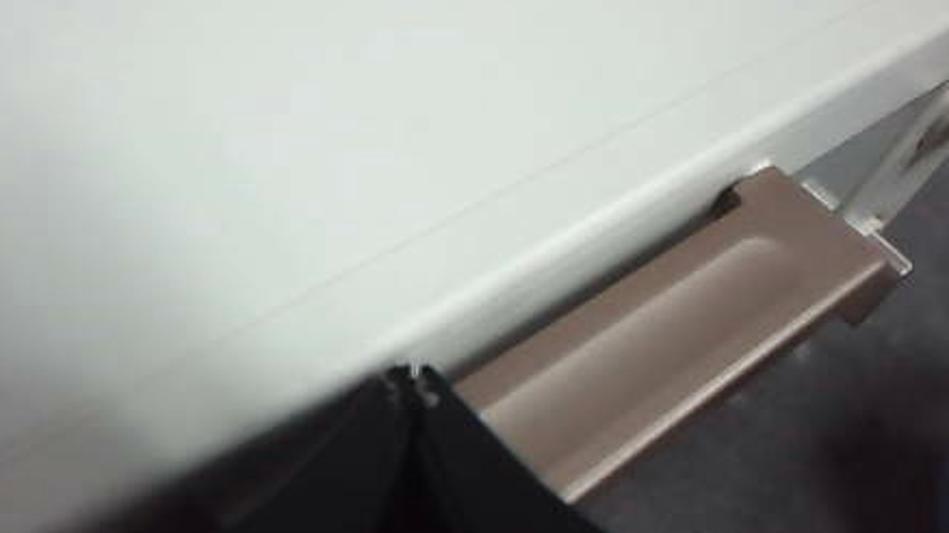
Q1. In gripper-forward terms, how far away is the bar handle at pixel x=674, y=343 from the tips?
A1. 3.5cm.

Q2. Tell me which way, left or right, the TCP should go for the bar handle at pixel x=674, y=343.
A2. Right.

